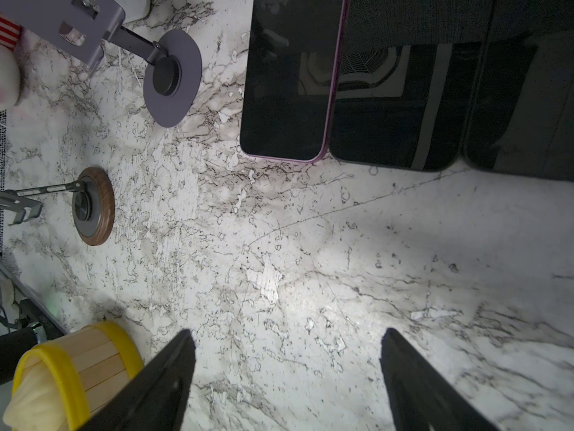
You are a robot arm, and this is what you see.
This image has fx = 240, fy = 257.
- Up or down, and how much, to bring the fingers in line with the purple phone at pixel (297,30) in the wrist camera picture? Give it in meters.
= up 0.113
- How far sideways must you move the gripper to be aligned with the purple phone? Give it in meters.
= right 0.010
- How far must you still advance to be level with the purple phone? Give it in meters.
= 0.132
